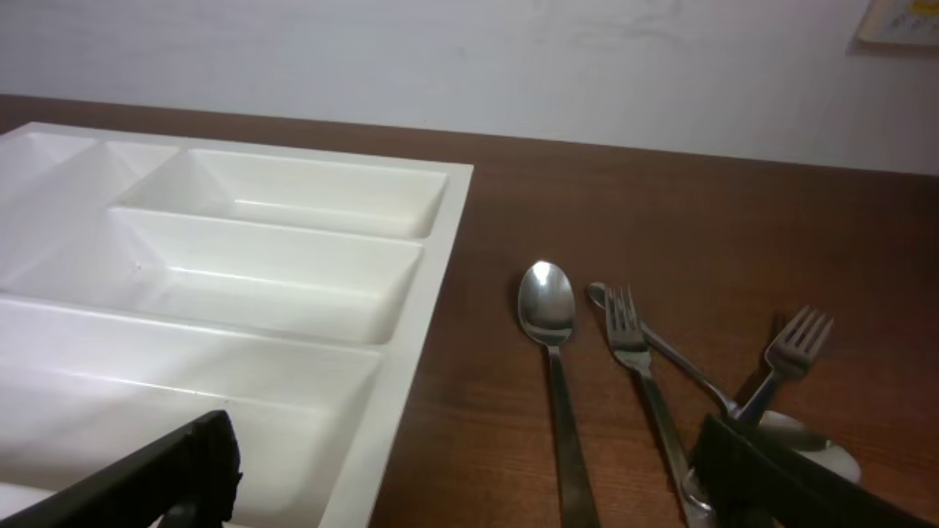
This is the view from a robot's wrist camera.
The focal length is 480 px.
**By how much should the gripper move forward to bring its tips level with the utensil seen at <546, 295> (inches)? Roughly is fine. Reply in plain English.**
For the fingertips to be even with the utensil seen at <546, 295>, the arm must advance 9 in.

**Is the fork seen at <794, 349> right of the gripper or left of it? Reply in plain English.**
Relative to the gripper, the fork seen at <794, 349> is on the right.

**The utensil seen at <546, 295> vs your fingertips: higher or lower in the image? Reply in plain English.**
In the image, the utensil seen at <546, 295> appears higher than the fingertips.

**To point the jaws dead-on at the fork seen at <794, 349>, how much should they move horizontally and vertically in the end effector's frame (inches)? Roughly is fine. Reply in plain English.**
The alignment correction needed for the fork seen at <794, 349> in the end effector's frame is 9 in to the right and 5 in down.

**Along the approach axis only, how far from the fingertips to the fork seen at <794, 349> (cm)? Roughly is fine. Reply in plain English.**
Along the tool axis, the fork seen at <794, 349> sits beyond the tool tip by 20 cm.

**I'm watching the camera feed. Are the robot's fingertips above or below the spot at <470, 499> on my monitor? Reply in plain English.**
The robot's fingertips appear above the spot at <470, 499> in the 2D image.

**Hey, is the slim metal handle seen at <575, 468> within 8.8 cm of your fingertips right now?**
no

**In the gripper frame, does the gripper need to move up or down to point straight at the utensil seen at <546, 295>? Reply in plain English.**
In the gripper's own frame, the vertical direction toward the utensil seen at <546, 295> is down.

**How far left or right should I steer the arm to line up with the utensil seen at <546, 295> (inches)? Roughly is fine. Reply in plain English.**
Relative to the jaws, the side-to-side position of the utensil seen at <546, 295> is 2 in to the right.

